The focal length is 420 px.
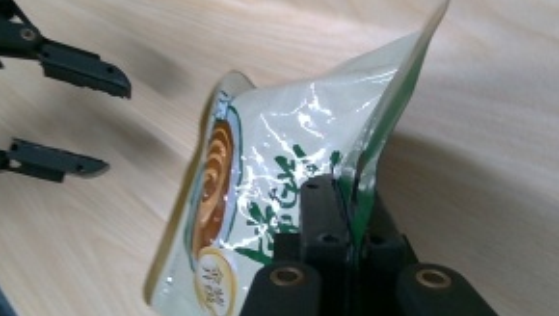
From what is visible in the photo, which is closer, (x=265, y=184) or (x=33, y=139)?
(x=265, y=184)

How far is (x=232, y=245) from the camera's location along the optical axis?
161 mm

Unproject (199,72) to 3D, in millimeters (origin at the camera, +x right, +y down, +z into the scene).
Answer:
(-45, -48, 240)

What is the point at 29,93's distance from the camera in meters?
0.330

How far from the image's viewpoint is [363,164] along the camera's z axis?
11.0 cm

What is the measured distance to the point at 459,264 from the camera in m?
0.144

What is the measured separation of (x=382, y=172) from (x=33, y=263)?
0.227m

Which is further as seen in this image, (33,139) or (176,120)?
(33,139)

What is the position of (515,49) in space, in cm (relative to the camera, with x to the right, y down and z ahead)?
(8.9, -4.1, 15.6)

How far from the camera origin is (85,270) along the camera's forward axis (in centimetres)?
23.8

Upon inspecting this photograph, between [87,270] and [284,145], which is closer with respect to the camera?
[284,145]

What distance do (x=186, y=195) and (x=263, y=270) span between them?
15.0 centimetres

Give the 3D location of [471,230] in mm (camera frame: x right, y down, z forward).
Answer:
(68, 26, 145)

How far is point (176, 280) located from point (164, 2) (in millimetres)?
178

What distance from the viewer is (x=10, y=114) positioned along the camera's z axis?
335 mm

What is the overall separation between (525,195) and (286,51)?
0.127m

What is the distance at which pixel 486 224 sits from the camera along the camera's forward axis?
144 millimetres

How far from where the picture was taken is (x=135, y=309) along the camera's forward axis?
212 mm

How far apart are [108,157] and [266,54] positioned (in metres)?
0.118

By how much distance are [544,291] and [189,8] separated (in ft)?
0.766

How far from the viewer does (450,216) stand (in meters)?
0.150

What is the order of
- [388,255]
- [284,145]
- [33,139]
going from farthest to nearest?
[33,139] > [284,145] > [388,255]

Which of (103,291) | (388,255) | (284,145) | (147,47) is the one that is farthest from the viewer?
(147,47)
